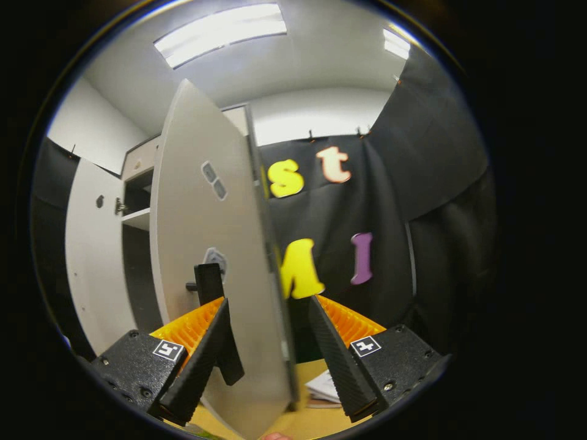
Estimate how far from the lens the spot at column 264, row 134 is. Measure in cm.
95.8
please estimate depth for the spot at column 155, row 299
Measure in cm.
45.9
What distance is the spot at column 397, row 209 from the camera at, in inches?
34.7
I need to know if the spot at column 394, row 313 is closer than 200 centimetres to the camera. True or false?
true
